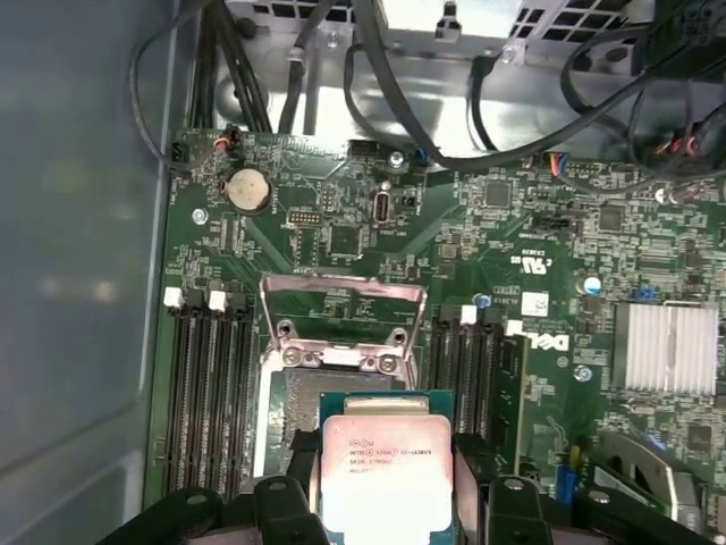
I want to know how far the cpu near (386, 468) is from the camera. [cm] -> About 14.4 cm
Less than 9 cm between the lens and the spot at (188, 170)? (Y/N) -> N
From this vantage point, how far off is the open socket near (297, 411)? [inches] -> About 8.5 in
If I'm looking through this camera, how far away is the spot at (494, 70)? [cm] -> About 24.1 cm
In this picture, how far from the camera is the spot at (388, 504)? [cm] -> About 14.3 cm
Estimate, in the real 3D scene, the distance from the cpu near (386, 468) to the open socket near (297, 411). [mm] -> About 83 mm
